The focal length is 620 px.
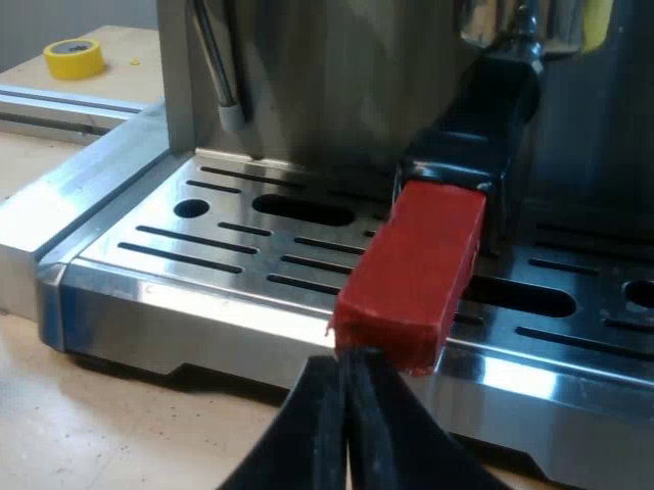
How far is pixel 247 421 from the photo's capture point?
28.9 cm

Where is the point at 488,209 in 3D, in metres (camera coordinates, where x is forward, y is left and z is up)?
(0.149, -0.037, 0.011)

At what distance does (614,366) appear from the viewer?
0.235 m

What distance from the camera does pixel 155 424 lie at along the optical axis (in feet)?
0.947

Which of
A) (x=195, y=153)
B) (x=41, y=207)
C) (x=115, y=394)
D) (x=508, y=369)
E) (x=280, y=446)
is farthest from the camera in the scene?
(x=195, y=153)

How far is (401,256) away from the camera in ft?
0.422

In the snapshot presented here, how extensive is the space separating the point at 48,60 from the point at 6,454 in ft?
1.593

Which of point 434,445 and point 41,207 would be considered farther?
point 41,207

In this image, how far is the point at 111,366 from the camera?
31.8 cm

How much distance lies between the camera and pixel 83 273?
0.956ft

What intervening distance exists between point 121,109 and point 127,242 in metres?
0.240

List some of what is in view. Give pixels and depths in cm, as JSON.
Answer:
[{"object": "drip tray", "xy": [204, 245], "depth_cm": 30.4}, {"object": "machine", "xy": [337, 82], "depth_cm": 33.5}, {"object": "steam wand", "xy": [217, 71], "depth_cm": 34.3}]

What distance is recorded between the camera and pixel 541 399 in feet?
0.758

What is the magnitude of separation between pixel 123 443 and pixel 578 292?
8.32 inches

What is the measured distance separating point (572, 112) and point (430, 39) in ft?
0.252

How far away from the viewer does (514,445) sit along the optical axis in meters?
0.243

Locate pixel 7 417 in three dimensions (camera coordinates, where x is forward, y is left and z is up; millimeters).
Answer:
(294, 153, -75)

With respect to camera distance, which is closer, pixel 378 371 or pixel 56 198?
pixel 378 371
